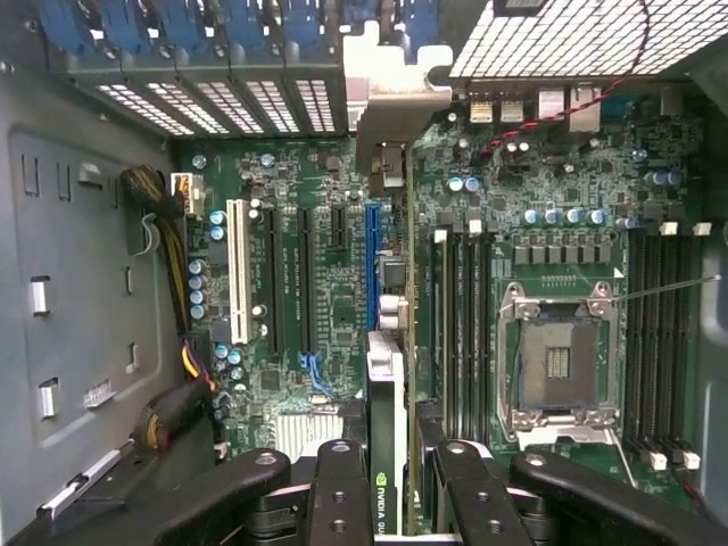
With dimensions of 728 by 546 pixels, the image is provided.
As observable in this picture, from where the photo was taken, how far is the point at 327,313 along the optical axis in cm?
28.1

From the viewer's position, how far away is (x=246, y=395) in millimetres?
284

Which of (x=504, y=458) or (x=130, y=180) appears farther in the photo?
(x=504, y=458)

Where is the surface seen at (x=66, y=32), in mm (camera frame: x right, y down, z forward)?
(-102, -85, 152)

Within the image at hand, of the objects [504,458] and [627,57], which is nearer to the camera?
[627,57]

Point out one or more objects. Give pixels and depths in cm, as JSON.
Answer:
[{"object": "gpu", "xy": [385, 432], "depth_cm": 13.2}, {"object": "bare CPU socket", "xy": [557, 364], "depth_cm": 28.3}, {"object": "motherboard", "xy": [306, 306], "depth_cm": 27.9}]

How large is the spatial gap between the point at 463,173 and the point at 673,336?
0.556 ft

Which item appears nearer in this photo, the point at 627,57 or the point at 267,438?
the point at 627,57

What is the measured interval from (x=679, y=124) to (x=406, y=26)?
0.216m

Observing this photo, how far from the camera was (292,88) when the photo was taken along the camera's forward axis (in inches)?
7.43

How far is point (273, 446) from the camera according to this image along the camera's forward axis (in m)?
0.285

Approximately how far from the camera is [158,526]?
0.246 feet

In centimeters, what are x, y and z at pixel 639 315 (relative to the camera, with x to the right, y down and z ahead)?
(17.4, 2.3, 27.9)

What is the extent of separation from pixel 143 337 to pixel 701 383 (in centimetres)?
33.8

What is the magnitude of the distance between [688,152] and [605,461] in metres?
0.202

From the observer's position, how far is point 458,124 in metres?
0.271

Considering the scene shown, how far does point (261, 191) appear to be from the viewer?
0.276 m

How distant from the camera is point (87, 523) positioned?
16.0cm
